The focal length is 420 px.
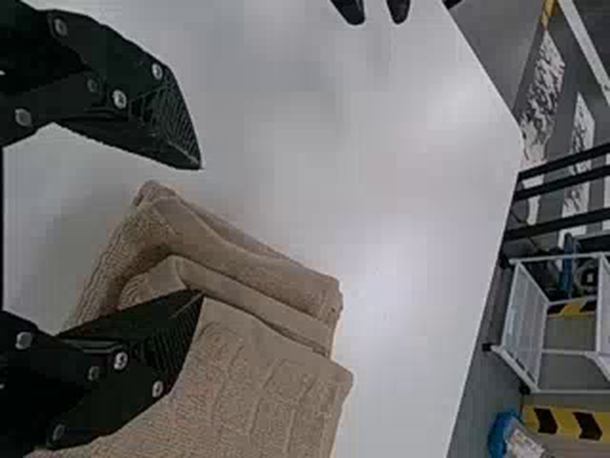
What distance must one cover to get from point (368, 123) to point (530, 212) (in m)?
2.43

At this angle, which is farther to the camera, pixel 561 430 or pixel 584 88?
pixel 584 88

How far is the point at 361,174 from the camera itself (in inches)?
17.37

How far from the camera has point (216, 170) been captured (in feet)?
1.12

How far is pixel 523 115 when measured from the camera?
8.504 ft

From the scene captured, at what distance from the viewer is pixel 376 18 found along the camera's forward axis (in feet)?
1.69

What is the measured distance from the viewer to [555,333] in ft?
6.90

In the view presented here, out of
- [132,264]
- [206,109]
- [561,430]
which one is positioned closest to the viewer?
[132,264]

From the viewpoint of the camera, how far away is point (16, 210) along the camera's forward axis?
26.0cm

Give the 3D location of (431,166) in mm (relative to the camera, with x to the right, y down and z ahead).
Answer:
(163, -80, 518)

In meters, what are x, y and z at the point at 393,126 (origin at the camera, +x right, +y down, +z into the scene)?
(0.107, -0.123, 0.490)

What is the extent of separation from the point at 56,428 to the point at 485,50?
2820 mm

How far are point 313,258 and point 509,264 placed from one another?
2.07m

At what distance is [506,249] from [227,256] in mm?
2192

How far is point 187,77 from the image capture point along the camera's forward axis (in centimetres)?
34.2

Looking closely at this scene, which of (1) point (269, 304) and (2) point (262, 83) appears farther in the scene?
(2) point (262, 83)

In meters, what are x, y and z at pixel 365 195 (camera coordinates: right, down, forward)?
(0.065, -0.036, 0.438)

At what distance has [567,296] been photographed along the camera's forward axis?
226.5cm

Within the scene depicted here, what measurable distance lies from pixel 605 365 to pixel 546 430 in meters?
0.51

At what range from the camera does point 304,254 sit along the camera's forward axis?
0.38 meters

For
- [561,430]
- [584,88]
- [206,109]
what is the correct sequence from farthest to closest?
[584,88]
[561,430]
[206,109]

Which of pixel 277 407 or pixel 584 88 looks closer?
pixel 277 407

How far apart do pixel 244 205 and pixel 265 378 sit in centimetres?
14.0
